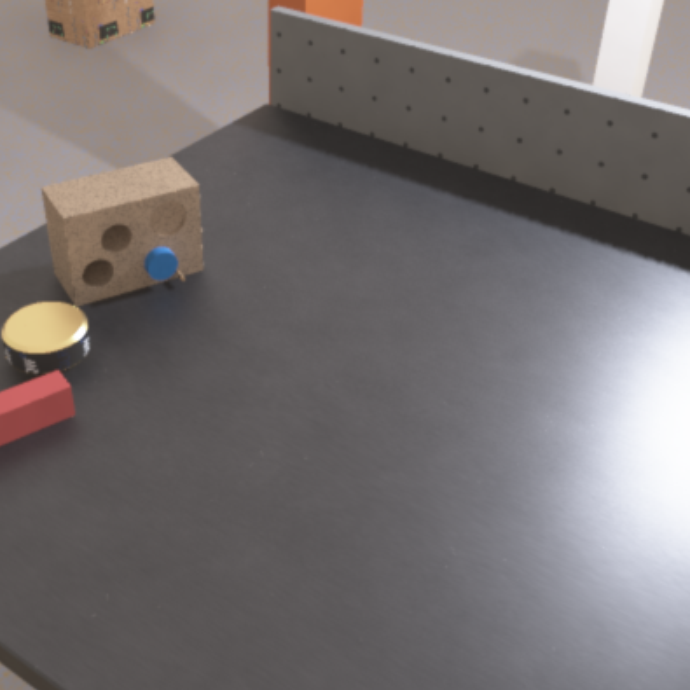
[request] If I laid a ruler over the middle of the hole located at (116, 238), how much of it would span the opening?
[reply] 0.04 m
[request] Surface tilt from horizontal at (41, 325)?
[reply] 0 deg
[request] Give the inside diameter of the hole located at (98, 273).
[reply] 0.04 m
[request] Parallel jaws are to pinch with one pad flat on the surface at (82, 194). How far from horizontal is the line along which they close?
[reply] 90 deg
